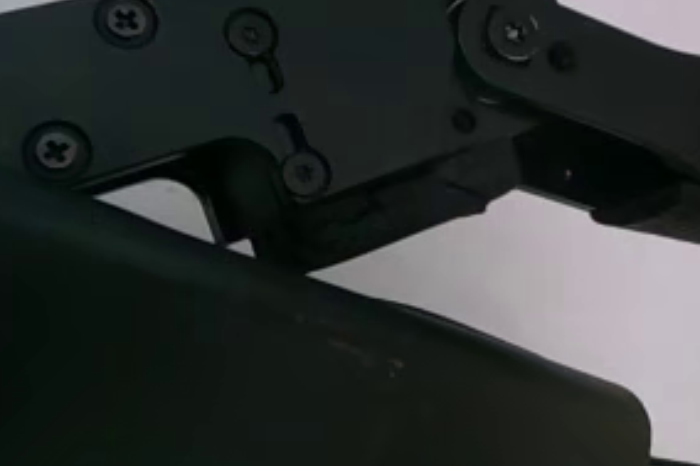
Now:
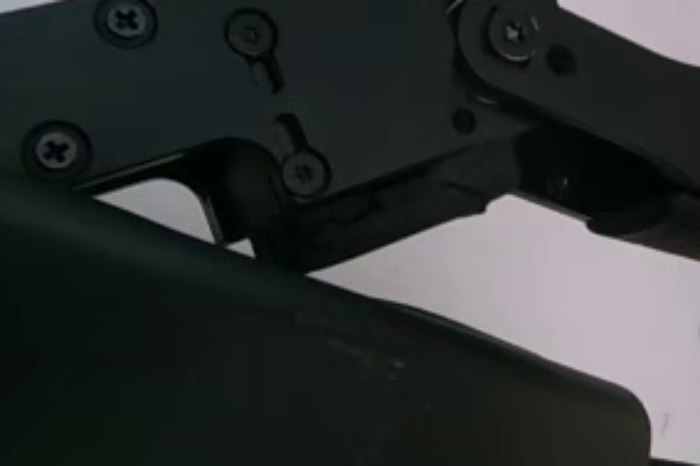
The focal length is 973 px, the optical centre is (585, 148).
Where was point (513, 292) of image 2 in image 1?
[621, 248]
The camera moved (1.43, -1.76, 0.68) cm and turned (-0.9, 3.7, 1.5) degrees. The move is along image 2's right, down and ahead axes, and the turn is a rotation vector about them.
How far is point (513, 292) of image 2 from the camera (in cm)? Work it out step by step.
Match in image 1: (621, 248)
Lens distortion: small
Without the rotation = (621, 248) rotated by (0.9, -3.7, -1.5) degrees = (561, 232)
Parallax in y = 232 - 292 = -60 px
Pixels from centre = 232 - 148 = 84 px
Depth = (focal length · move down - pixels from centre · move ahead) / parallax = (973 · (-1.76) - 84 · 0.68) / (-60) = (-1712.48 - 57.12) / (-60) = -1769.6 / (-60) = 29.5 cm
